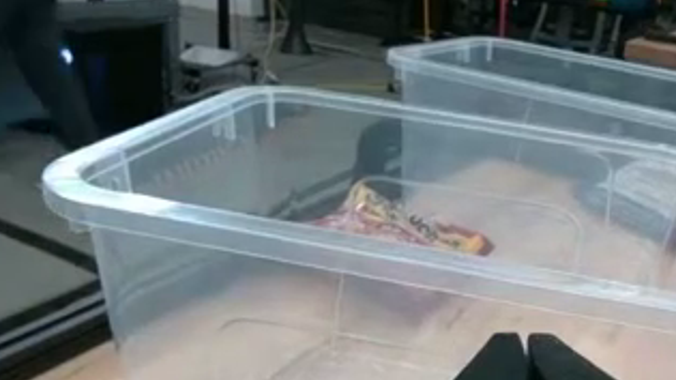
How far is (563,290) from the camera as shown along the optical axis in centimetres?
19.3

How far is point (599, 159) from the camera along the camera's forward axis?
0.361m

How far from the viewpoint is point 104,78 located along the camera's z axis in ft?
10.621

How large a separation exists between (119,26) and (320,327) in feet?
10.571

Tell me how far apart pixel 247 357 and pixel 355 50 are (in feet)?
16.724

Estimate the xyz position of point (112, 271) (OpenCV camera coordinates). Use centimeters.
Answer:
(-7.7, 2.9, 25.7)

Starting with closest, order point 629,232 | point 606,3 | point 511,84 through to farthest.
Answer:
1. point 629,232
2. point 511,84
3. point 606,3

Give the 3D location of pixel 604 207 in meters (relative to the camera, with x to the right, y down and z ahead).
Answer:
(0.144, 0.009, 0.360)

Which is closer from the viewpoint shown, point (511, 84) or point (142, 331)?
point (142, 331)

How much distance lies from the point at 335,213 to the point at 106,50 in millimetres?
3035

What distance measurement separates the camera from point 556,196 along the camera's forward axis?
14.68 inches

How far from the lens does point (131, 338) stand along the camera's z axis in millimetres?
268

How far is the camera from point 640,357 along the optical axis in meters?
0.202

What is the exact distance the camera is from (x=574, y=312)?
0.195 meters

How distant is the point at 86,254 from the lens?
229.9 centimetres

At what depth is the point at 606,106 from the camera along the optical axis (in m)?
0.460

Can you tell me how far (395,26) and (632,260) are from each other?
15.862ft

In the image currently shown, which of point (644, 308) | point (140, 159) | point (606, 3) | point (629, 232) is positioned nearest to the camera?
point (644, 308)

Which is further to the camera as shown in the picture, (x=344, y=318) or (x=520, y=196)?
(x=520, y=196)

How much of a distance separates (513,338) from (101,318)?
37.3 cm

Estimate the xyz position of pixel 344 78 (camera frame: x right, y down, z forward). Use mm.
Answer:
(60, -683, 4419)

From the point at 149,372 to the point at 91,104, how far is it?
3128mm

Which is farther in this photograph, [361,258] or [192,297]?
[192,297]
